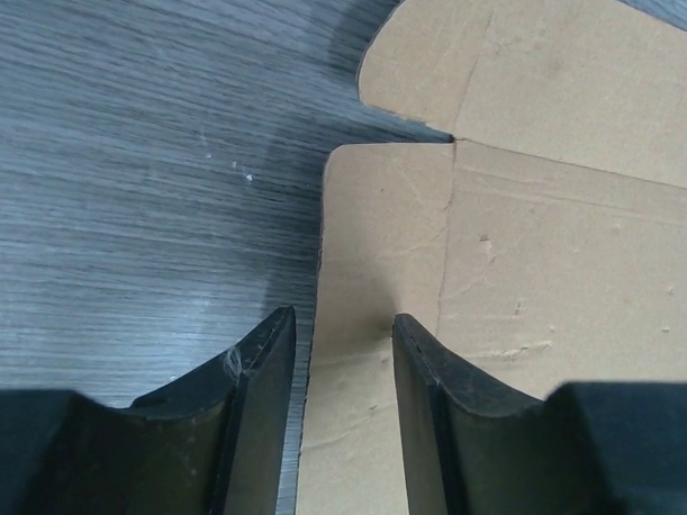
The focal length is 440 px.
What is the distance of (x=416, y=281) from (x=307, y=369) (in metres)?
0.056

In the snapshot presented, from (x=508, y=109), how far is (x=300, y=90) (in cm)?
8.3

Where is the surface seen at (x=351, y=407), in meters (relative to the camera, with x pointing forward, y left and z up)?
(0.176, -0.003, -0.060)

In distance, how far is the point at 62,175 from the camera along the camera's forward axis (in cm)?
12.9

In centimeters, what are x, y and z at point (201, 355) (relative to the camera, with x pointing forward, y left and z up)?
(16.9, 5.5, -3.8)

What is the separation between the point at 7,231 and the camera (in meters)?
0.130

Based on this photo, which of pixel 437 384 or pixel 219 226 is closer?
pixel 437 384

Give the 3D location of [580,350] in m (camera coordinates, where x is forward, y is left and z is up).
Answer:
(0.214, -0.117, -0.046)

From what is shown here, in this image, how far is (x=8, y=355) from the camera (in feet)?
0.474

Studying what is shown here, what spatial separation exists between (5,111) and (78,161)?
0.020 meters

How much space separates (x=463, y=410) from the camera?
0.204 ft

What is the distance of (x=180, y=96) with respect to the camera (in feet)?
0.428

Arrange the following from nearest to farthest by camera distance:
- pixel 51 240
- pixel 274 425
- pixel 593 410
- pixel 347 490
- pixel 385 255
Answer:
pixel 593 410, pixel 274 425, pixel 51 240, pixel 385 255, pixel 347 490

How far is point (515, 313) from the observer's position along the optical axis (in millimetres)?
194

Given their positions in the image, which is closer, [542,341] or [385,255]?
[385,255]

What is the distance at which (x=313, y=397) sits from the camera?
16.9 cm

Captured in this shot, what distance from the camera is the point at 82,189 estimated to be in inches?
5.19

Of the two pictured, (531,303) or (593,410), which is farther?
(531,303)

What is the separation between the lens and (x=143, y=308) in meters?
0.153

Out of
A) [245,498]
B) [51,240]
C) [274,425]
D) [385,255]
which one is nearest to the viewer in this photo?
[245,498]

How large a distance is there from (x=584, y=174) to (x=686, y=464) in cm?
18.6
